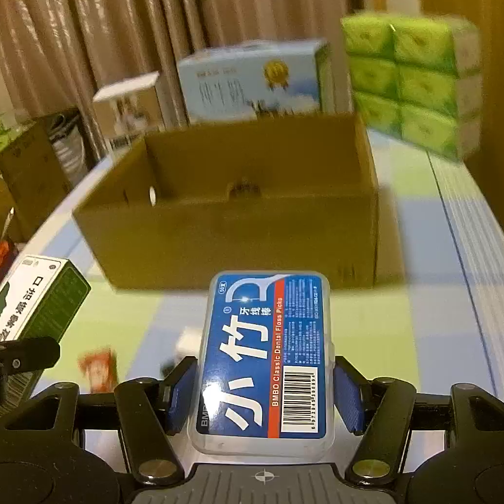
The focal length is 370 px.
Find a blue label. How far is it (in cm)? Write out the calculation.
Pixel: (268, 359)
Opposite edges: (205, 353), (324, 357)
Size in pixels = √((324 - 205)² + (357 - 353)²) = 119 px
Actual size ≈ 4.2 cm
Depth = focal length × actual size / size in pixels = 370 × 4.2 / 119 = 13.1 cm
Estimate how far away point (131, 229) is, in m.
0.374
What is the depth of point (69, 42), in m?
1.234
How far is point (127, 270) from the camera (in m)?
0.425
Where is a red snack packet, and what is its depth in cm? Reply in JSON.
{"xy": [100, 368], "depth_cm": 34.6}
